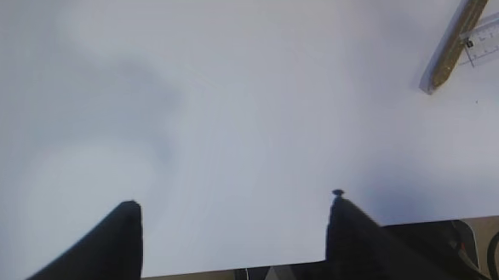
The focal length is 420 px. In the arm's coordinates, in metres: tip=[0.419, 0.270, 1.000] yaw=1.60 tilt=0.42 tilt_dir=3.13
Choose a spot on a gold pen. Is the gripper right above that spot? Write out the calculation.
Gold pen: pixel (460, 27)
Going straight down, the gripper lands at: (224, 171)
Gap right in the picture ≈ 0.195 m
Gap up in the picture ≈ 0.123 m
Picture right, in the arm's axes = (cos(yaw), sin(yaw)) = (cos(1.60), sin(1.60)) = (-0.029, 1.000)
Picture up, in the arm's axes = (-sin(yaw), cos(yaw)) = (-1.000, -0.029)
Move = gap right * picture right + gap up * picture up = 0.195 * (-0.029, 1.000) + 0.123 * (-1.000, -0.029) = (-0.129, 0.191) m
Target = tip + move = (0.419, 0.270) + (-0.129, 0.191) = (0.290, 0.461) m
Length of the move = sqrt((-0.129)^2 + 0.191^2) = 0.230 m
Lined up (within 0.02 m)? 0.230 >= 0.02, so no
